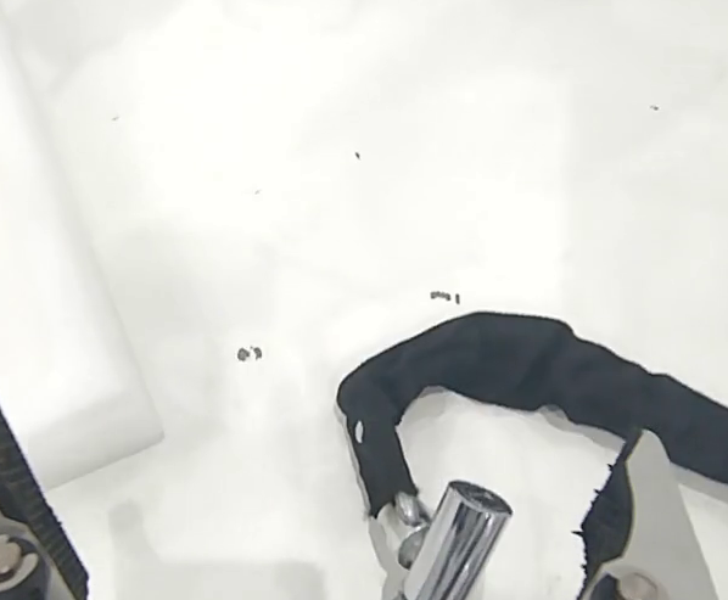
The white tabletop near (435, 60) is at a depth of 30 cm.
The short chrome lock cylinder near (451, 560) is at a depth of 14 cm.
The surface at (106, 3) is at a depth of 31 cm.
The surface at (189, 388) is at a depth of 21 cm.
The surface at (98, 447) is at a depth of 18 cm.
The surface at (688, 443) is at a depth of 20 cm.
